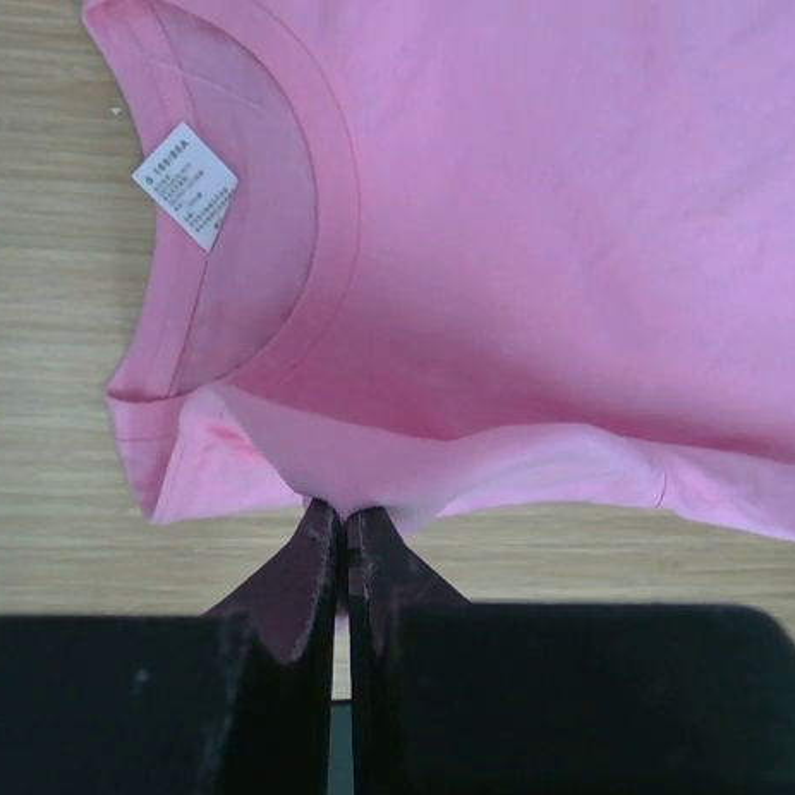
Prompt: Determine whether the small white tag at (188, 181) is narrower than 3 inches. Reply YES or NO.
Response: YES

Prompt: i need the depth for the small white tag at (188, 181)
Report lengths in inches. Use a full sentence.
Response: The small white tag at (188, 181) has a depth from the camera of 10.9 inches.

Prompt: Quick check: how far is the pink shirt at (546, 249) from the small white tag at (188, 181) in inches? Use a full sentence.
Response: Going straight from the pink shirt at (546, 249) to the small white tag at (188, 181) covers 6.3 inches.

